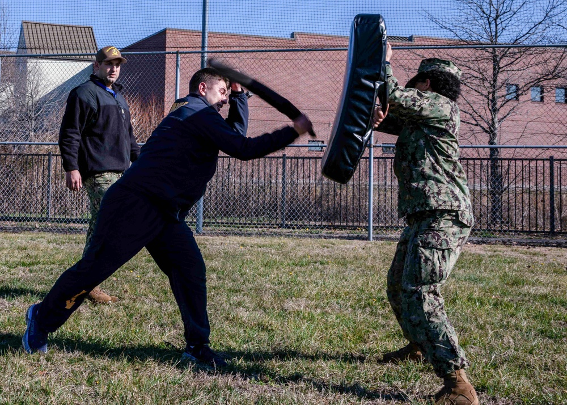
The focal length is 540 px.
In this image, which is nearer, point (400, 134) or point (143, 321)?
point (400, 134)

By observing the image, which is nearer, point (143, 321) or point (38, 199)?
point (143, 321)

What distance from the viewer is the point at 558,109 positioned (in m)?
11.4

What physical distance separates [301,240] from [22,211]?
256 inches

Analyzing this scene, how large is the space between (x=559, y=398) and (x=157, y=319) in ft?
9.02

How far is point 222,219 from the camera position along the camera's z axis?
36.3ft

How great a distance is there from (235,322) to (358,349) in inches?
40.2

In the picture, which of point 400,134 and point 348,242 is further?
point 348,242

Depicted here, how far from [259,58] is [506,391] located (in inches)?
302

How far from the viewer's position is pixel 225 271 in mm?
5992

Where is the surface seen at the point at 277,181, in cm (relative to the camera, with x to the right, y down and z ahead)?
(-13, -46, 1170)

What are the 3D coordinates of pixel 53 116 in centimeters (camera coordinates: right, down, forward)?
(-715, -267, 1672)

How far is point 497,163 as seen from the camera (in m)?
10.3

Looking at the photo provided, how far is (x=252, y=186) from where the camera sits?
1195cm

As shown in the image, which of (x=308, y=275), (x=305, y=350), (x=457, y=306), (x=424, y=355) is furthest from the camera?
(x=308, y=275)

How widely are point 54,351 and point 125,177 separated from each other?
1.17 metres

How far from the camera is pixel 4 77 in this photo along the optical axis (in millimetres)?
17328

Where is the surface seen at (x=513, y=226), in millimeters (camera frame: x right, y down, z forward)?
(4592, 481, 10742)

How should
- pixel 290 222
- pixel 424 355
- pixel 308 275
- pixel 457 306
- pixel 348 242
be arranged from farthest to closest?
1. pixel 290 222
2. pixel 348 242
3. pixel 308 275
4. pixel 457 306
5. pixel 424 355

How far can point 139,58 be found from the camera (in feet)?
53.5

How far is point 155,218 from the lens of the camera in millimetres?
3127

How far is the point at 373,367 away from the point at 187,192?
1.54m

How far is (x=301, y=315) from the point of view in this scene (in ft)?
14.1
